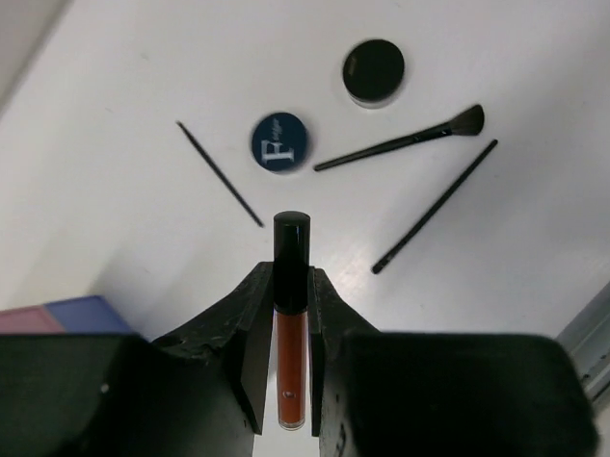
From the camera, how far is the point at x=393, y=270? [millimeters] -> 389 mm.
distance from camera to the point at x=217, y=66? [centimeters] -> 44.5 cm.
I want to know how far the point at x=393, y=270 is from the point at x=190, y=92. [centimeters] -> 31.4 cm.
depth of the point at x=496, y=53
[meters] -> 0.370 m.
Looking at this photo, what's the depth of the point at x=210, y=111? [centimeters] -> 44.5 cm.
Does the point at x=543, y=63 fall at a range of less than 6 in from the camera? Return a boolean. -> False
